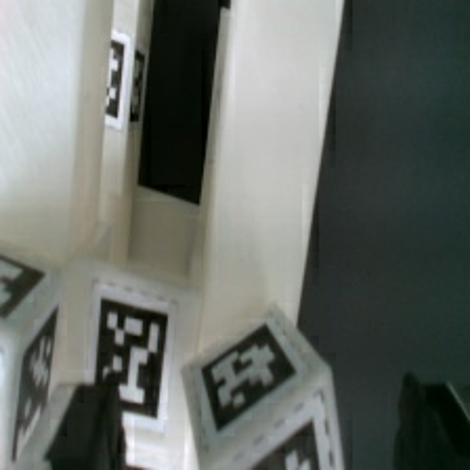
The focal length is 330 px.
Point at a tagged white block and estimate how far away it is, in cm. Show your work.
Position in the image: (261, 399)
Endpoints: (188, 403), (332, 385)
Size in the image = √((332 - 188)² + (403 - 385)²) = 145 px
Physical size ≈ 3.5 cm
Distance from the camera = focal length × physical size / size in the image = 330 × 3.5 / 145 = 8.0 cm
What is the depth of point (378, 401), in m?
0.229
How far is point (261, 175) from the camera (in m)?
0.104
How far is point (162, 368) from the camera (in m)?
0.107
